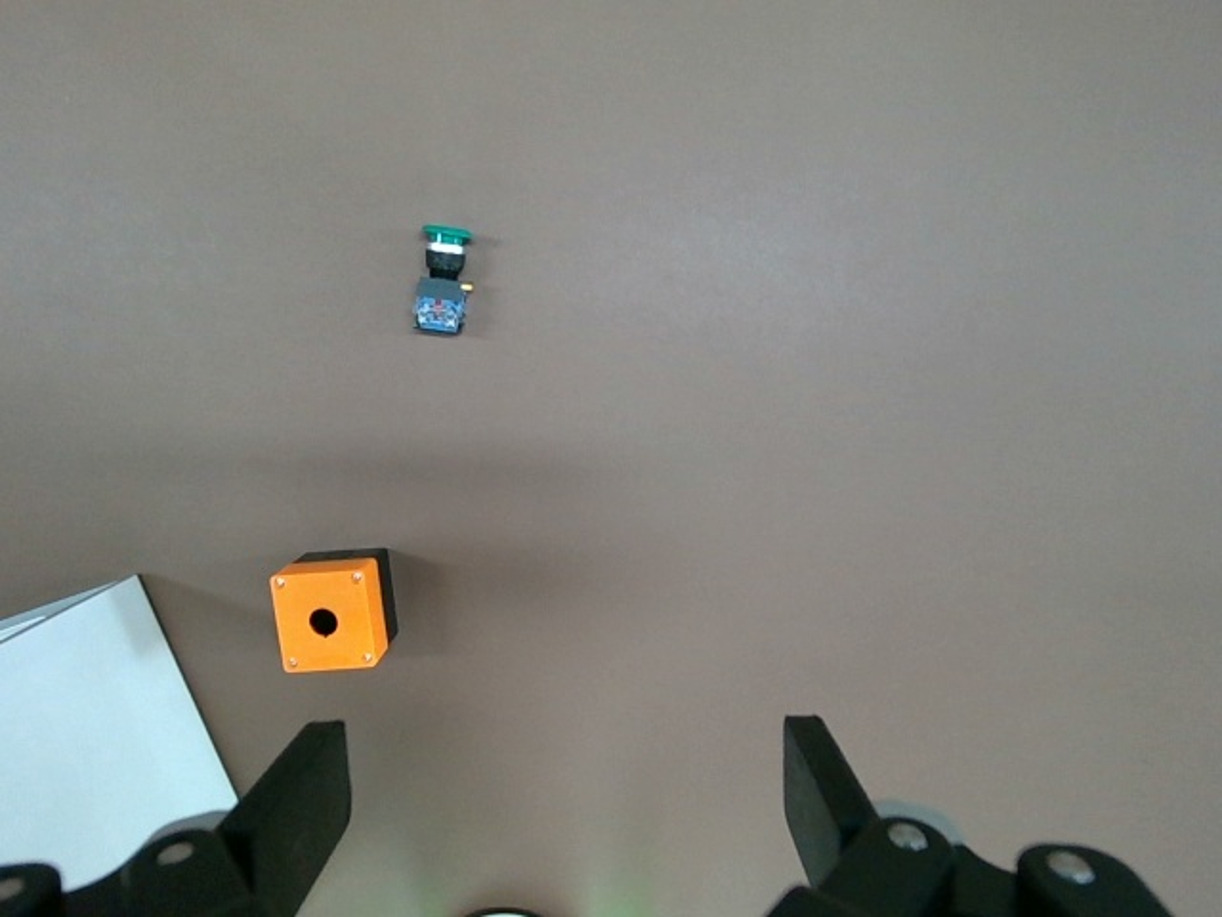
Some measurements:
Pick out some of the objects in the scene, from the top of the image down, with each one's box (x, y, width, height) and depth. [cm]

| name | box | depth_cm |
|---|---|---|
| small blue electronic component | [412, 224, 60, 110] | 55.3 |
| orange and black box | [269, 548, 128, 124] | 55.2 |

